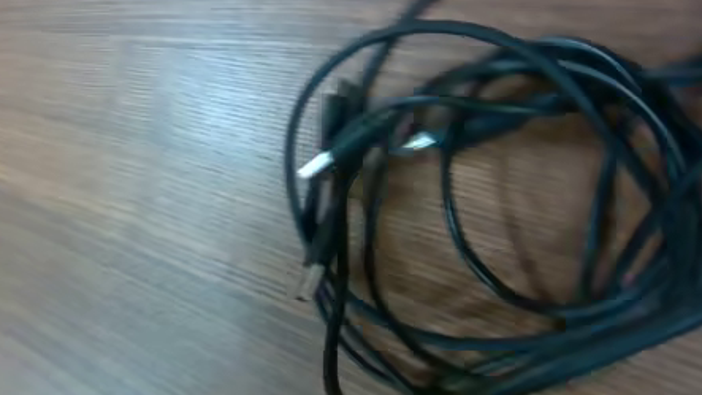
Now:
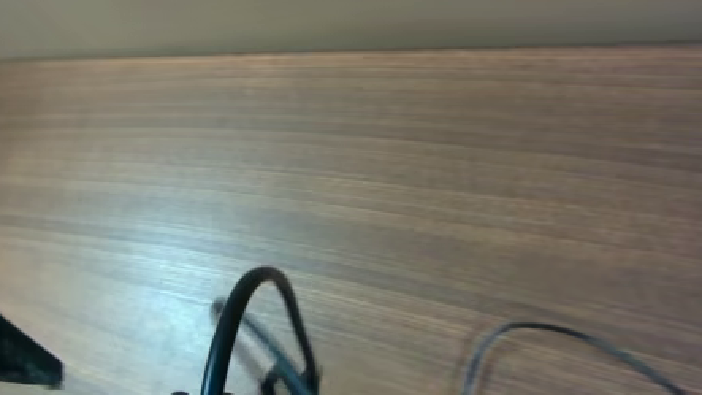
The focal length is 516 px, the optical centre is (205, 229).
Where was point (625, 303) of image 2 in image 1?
out of view
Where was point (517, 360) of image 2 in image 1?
out of view
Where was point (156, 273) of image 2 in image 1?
[129, 8]
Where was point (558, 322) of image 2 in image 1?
out of view
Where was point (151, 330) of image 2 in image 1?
[128, 110]
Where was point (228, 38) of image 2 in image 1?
out of view
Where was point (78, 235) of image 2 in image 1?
out of view
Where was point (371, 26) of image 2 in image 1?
out of view
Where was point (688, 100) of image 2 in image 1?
out of view
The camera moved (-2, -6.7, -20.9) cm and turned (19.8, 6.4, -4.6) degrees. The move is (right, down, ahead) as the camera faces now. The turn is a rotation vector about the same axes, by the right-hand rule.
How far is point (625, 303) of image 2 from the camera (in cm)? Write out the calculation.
In image 1: out of view, so can't triangulate
Estimated depth ≈ 32.8 cm
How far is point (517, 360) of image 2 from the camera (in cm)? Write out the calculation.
In image 1: out of view, so can't triangulate
Estimated depth ≈ 34.1 cm
